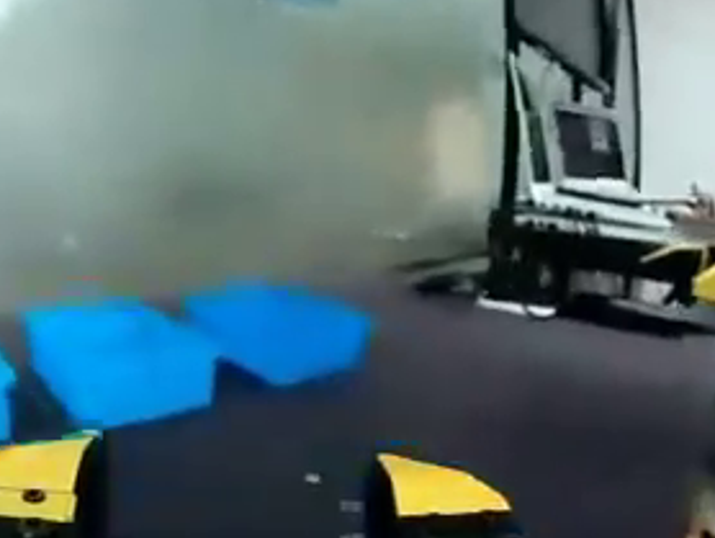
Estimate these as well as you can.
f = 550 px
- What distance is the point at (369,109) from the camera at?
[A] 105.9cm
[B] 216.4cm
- A
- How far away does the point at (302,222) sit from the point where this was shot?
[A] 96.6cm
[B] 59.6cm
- A
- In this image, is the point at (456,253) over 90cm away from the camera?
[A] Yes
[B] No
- A
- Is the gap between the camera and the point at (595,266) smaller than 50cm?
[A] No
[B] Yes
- A
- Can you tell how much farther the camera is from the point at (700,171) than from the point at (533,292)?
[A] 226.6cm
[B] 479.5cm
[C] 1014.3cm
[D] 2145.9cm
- A
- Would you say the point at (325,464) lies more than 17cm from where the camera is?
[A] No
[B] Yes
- B
